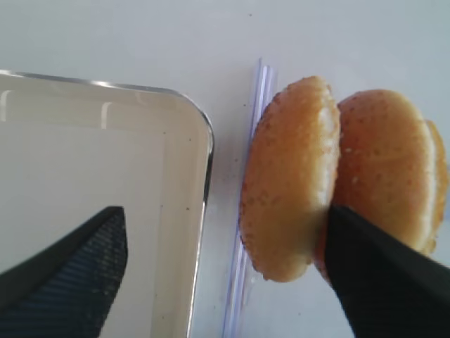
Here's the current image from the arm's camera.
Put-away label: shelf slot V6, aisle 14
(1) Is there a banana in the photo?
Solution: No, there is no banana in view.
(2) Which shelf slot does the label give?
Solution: Slot V6
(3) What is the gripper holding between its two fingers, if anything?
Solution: Nothing appears to be gripped
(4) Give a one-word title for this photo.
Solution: Buns
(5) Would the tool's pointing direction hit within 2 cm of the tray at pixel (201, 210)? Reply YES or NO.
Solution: NO.
